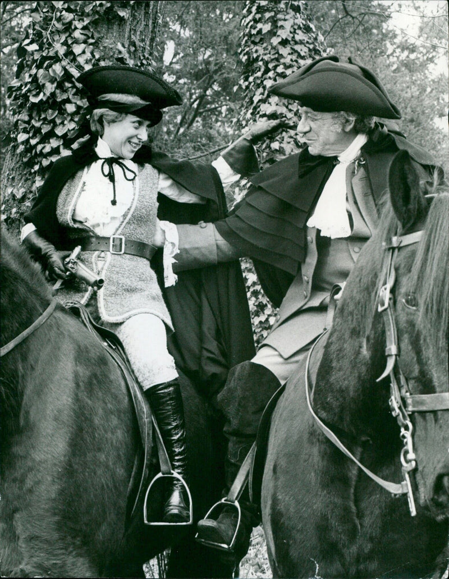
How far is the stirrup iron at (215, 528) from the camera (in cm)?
375.6
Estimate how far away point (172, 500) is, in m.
3.750
